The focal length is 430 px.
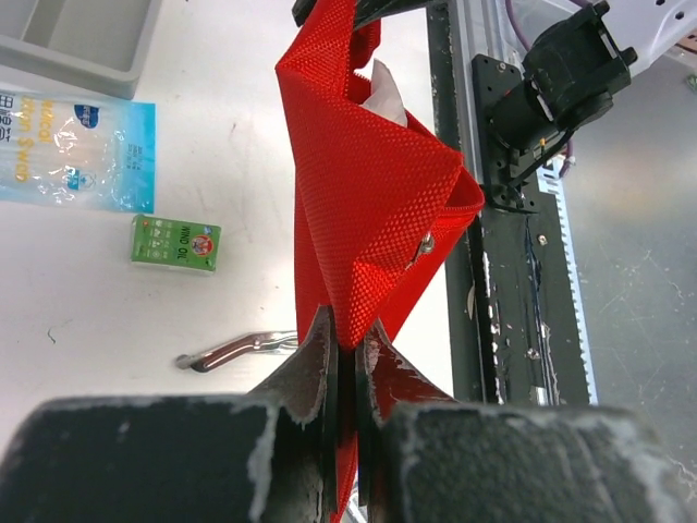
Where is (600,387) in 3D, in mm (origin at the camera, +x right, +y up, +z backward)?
(255, -132, -438)

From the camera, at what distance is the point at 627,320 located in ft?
1.59

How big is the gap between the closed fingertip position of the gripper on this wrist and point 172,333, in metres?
0.20

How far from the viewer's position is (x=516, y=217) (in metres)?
0.46

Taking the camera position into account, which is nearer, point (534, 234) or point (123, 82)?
point (123, 82)

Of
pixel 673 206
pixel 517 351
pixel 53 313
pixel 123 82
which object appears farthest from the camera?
pixel 673 206

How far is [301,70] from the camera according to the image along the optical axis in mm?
115

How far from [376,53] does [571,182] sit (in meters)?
0.28

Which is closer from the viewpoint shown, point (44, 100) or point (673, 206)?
point (44, 100)

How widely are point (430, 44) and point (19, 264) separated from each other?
1.507 feet

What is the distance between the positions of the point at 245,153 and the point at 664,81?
71.0 centimetres

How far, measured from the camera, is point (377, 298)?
10.0cm

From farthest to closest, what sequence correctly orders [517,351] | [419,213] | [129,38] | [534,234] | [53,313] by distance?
[534,234] → [517,351] → [129,38] → [53,313] → [419,213]

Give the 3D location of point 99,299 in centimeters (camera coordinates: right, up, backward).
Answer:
(-17.3, -2.6, -28.6)

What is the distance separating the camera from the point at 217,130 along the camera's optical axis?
0.35 m

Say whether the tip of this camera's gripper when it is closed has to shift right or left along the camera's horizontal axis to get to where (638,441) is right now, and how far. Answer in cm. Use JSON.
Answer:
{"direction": "right", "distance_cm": 2.4}

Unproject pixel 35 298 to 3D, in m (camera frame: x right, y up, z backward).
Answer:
(-0.207, -0.024, -0.272)

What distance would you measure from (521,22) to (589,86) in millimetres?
289

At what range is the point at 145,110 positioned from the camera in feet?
1.09

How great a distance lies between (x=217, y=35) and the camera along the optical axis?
1.251ft

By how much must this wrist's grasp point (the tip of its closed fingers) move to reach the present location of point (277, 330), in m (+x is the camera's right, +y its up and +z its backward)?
(-0.058, -0.035, -0.178)

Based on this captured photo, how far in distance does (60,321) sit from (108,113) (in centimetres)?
15.5

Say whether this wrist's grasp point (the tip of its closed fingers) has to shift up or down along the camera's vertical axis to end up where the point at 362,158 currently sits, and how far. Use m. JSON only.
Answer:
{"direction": "up", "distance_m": 0.042}

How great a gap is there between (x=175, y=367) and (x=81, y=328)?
65 mm

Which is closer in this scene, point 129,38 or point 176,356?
point 176,356

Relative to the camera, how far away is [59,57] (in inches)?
11.32

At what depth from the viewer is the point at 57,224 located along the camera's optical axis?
0.29 metres
